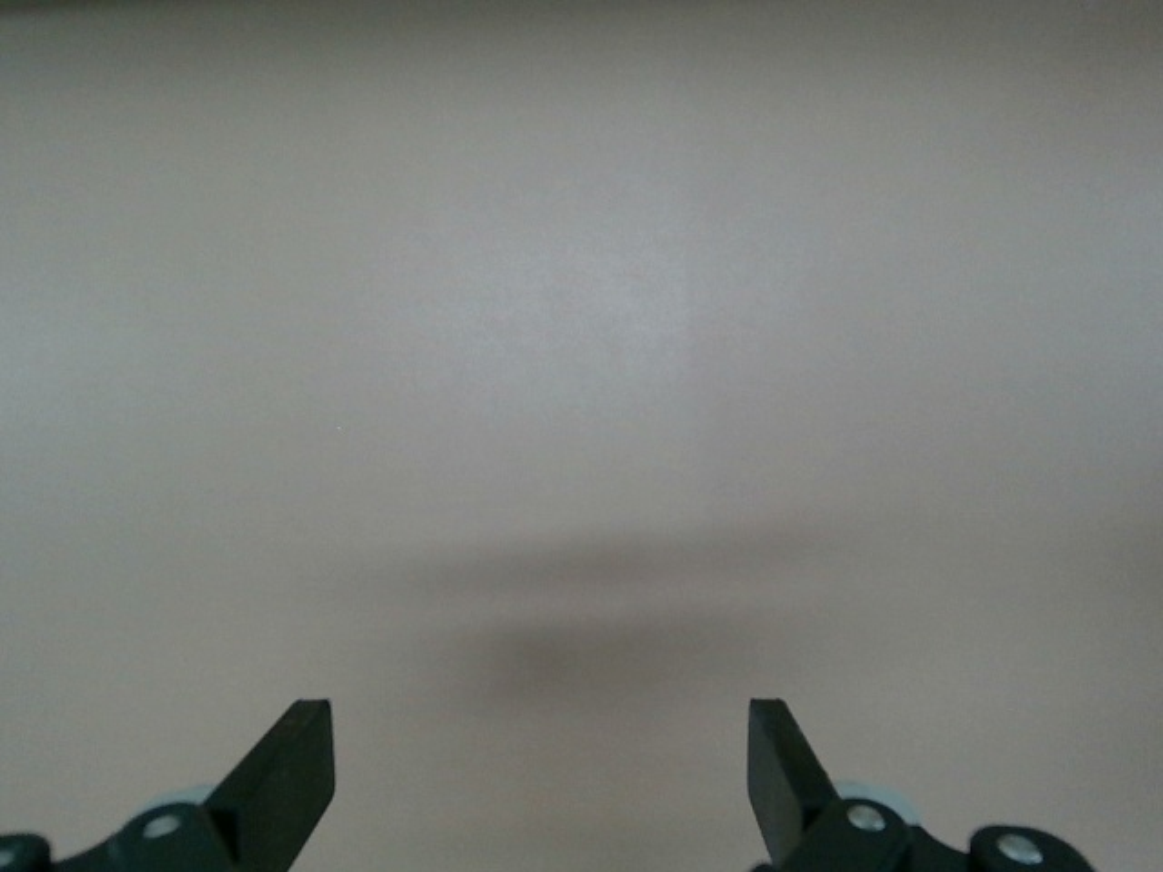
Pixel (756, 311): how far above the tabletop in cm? 0.0 cm.
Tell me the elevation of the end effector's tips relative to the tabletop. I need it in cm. 37.1 cm.
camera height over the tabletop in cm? 53.1 cm.
